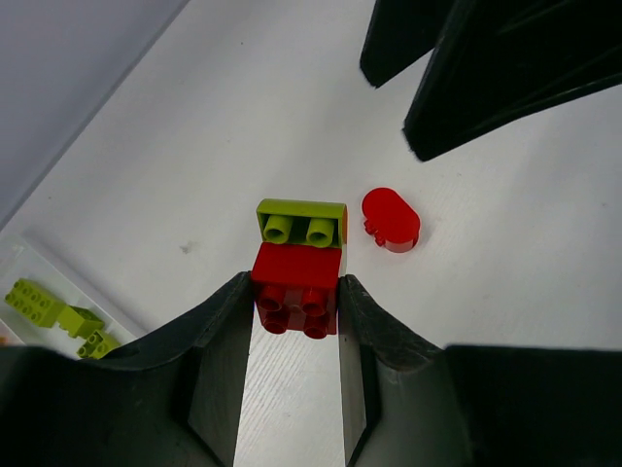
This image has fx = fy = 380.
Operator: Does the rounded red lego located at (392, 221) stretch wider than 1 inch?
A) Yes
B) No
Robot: A)
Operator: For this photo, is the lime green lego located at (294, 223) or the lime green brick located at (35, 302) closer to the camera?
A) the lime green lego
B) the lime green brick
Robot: A)
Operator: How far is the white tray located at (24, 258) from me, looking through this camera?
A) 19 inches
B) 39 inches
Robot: A)
